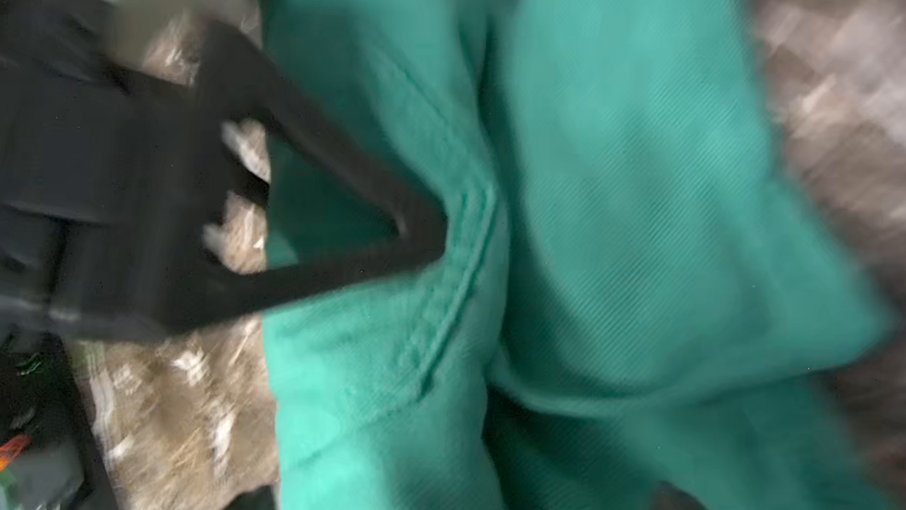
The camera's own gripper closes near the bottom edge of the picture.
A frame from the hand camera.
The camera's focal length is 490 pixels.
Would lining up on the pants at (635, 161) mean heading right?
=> yep
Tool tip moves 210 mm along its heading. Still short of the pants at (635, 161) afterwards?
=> nope
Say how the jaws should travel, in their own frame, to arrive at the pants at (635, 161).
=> right by 57 mm, then up by 35 mm, then forward by 90 mm
